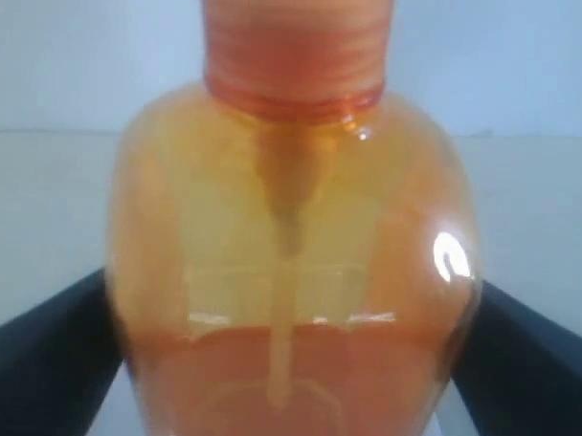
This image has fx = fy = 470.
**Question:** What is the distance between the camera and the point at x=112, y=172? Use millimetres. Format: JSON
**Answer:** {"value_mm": 460}

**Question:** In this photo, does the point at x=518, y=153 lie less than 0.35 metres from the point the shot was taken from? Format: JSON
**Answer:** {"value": false}

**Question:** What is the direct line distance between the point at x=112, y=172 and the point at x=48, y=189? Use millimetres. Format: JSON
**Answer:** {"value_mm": 57}

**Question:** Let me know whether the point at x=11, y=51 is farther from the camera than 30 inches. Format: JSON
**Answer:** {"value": false}

